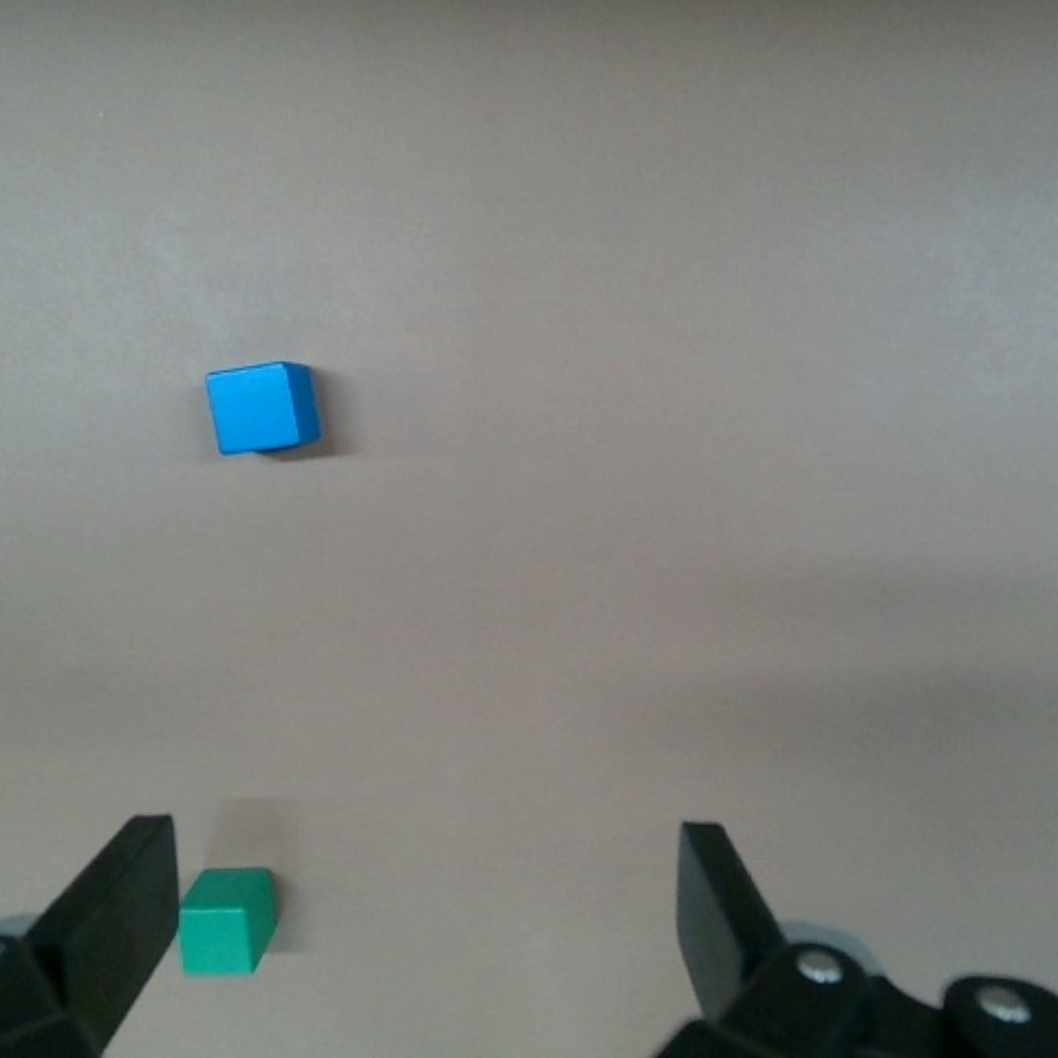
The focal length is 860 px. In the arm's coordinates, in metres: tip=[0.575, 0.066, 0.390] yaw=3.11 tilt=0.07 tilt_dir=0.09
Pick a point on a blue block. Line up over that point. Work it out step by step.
Blue block: pixel (263, 406)
Spot straight below the gripper: (512, 548)
Error right in the image ≈ -0.143 m
Error up in the image ≈ 0.093 m
Image right, in the arm's axes = (cos(yaw), sin(yaw)) = (cos(3.11), sin(3.11)) = (-1.000, 0.032)
Image up, in the arm's axes = (-sin(yaw), cos(yaw)) = (-0.032, -1.000)
Move = error right × image right + error up × image up = -0.143 × (-1.000, 0.032) + 0.093 × (-0.032, -1.000) = (0.140, -0.098) m
New position = tip + move = (0.575, 0.066) + (0.140, -0.098) = (0.715, -0.032) m
Length of the move = √(0.140² + (-0.098)²) = 0.171 m
Lined up to begin with (within 0.02 m)? 0.171 ≥ 0.02, so no
